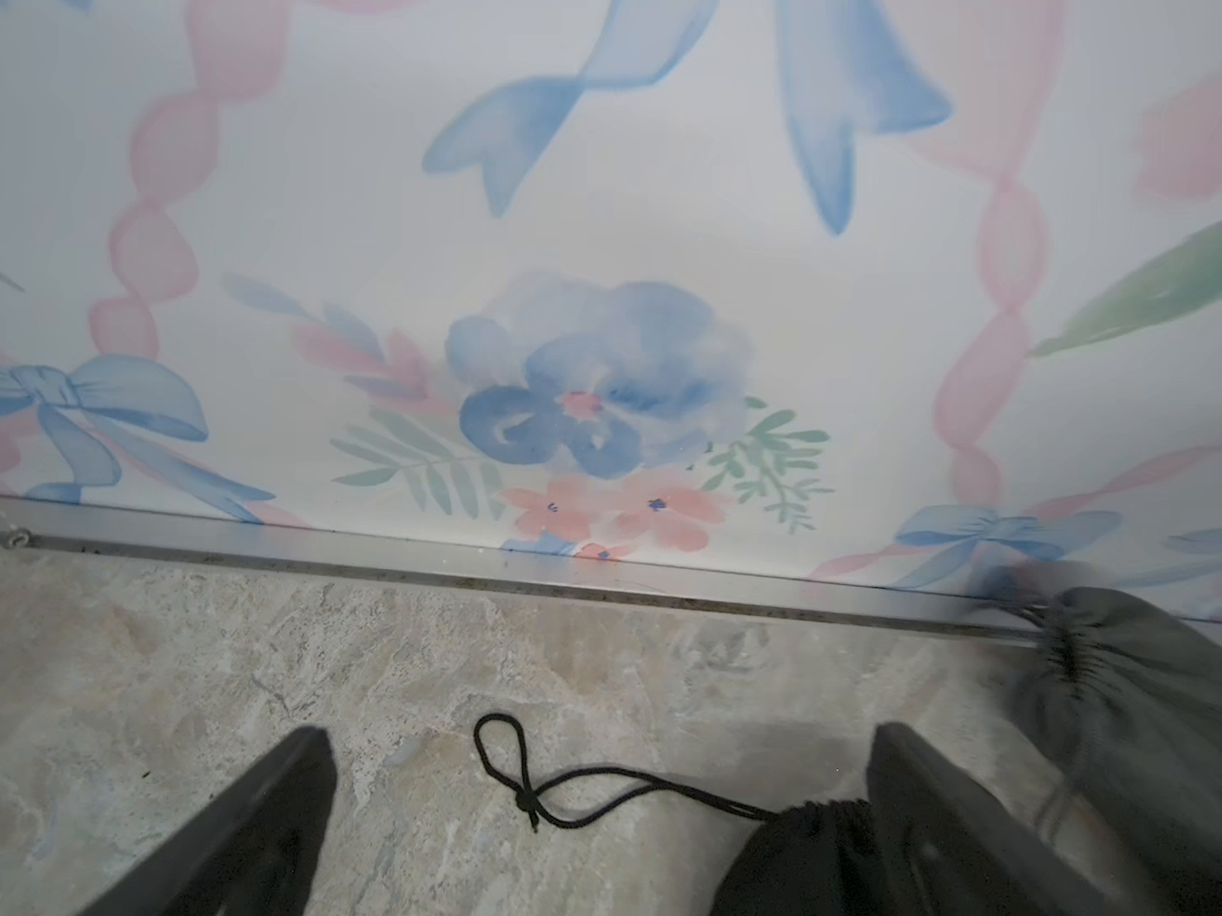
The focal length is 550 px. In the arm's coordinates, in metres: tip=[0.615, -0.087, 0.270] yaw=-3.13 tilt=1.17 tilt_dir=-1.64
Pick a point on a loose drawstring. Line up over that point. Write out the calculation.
Loose drawstring: pixel (525, 796)
Going straight down, the gripper lands at: (514, 866)
Error right in the image ≈ 0.003 m
Error up in the image ≈ 0.028 m
Image right, in the arm's axes = (cos(yaw), sin(yaw)) = (cos(-3.13), sin(-3.13)) = (-1.000, -0.012)
Image up, in the arm's axes = (-sin(yaw), cos(yaw)) = (0.012, -1.000)
Move = error right · image right + error up · image up = 0.003 · (-1.000, -0.012) + 0.028 · (0.012, -1.000) = (-0.003, -0.028) m
Goal = tip + move = (0.615, -0.087) + (-0.003, -0.028) = (0.612, -0.115) m
Length of the move = √((-0.003)² + (-0.028)²) = 0.028 m
Lined up before the move (within 0.02 m)? 0.028 ≥ 0.02, so no
